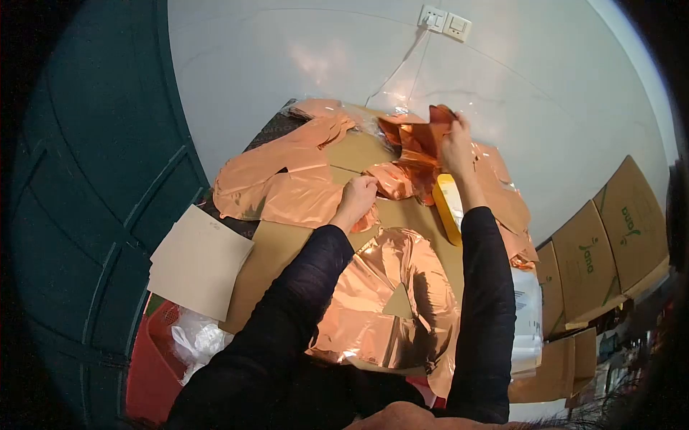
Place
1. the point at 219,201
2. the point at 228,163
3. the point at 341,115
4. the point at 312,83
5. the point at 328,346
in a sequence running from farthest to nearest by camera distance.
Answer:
the point at 312,83, the point at 341,115, the point at 228,163, the point at 219,201, the point at 328,346

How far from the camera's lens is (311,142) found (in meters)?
0.608

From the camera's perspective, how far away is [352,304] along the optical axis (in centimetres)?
37.2

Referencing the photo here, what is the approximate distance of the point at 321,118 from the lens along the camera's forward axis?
26.64 inches

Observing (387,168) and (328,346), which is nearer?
(328,346)

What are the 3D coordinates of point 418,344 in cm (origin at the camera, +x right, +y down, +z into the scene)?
(13.6, 24.1, 34.3)

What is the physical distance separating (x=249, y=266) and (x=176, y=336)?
0.768 metres

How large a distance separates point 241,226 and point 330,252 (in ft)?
0.679

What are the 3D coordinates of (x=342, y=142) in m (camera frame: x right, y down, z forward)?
(-0.007, -0.210, 0.622)

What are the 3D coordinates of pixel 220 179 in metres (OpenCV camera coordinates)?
(-0.325, -0.091, 0.507)

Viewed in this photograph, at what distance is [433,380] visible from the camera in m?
0.300

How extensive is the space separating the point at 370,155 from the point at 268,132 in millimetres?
341

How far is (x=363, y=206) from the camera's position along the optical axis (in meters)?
0.438

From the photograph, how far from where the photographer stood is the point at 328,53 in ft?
2.113

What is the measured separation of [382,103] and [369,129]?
0.210 metres

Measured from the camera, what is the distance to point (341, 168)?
1.858 ft

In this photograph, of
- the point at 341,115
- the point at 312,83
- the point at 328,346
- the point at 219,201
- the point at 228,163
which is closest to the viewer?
the point at 328,346

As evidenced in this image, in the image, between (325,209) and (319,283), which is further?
(325,209)

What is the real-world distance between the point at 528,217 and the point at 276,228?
0.807m

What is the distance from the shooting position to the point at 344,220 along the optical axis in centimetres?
41.2

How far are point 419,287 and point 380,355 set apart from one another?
0.157m

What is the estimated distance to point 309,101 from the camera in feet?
2.522
